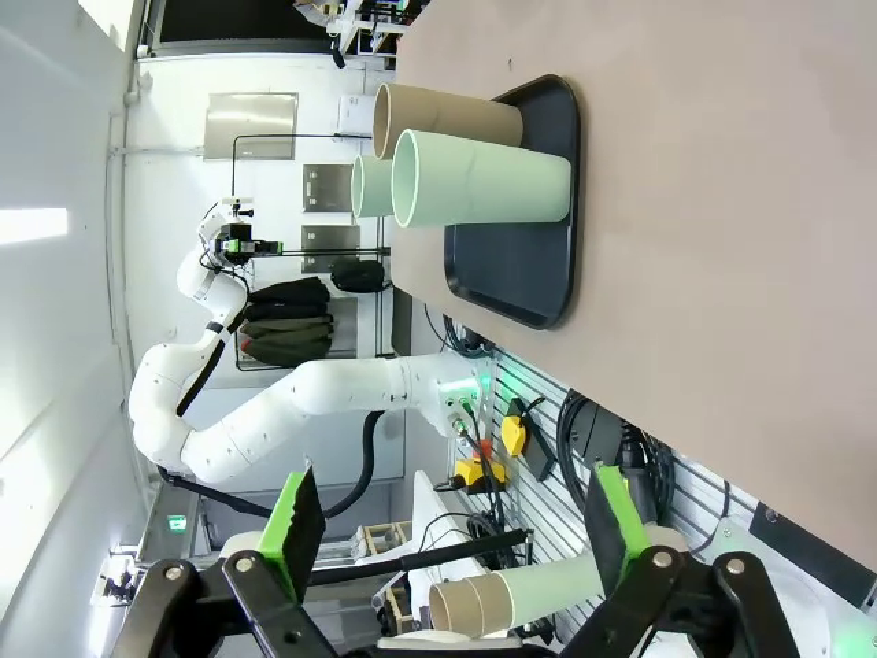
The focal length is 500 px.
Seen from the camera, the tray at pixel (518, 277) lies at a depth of 56.5 cm.
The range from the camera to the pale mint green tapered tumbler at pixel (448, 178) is 39.0 cm.
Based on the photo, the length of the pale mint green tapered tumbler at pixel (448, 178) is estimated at 16.8 cm.
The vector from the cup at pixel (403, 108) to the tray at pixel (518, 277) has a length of 22.9 cm.
